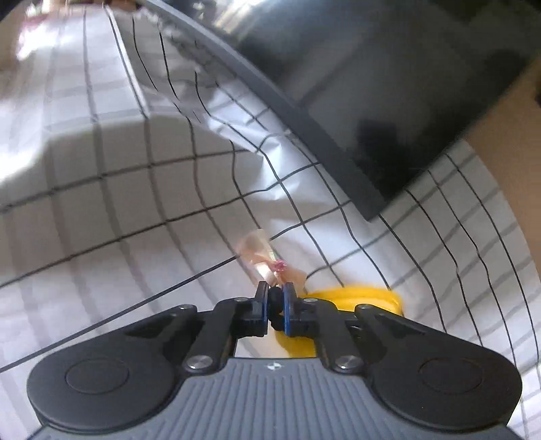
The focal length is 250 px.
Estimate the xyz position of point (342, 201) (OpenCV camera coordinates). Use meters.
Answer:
(0.068, -0.027, 0.242)

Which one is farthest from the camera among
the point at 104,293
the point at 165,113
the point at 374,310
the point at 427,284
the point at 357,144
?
the point at 427,284

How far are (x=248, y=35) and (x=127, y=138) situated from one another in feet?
0.46

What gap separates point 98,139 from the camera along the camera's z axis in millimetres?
144

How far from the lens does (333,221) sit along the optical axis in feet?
0.78

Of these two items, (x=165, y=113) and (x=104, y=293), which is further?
(x=165, y=113)

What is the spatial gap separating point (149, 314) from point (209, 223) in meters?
0.09

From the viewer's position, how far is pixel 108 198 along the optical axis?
15.7 centimetres

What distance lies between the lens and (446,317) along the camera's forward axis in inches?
8.81

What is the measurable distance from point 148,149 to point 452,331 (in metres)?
0.36

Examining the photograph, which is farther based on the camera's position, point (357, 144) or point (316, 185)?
point (316, 185)

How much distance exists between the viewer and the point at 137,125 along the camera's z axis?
0.537ft

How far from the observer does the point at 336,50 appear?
14.7 centimetres

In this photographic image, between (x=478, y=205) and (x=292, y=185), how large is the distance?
211 millimetres

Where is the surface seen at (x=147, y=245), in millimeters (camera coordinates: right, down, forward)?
(-89, 12, 164)

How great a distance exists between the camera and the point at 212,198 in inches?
8.66

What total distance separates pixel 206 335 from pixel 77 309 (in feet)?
0.36

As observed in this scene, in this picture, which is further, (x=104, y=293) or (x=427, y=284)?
(x=427, y=284)

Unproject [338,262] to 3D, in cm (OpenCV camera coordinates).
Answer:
(6.1, 3.0, 23.0)

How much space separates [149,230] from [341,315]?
14.6 cm

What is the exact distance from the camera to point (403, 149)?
0.14m

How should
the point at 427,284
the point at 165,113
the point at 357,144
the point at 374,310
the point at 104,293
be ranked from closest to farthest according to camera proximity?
the point at 374,310
the point at 104,293
the point at 357,144
the point at 165,113
the point at 427,284

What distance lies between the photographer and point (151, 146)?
177mm
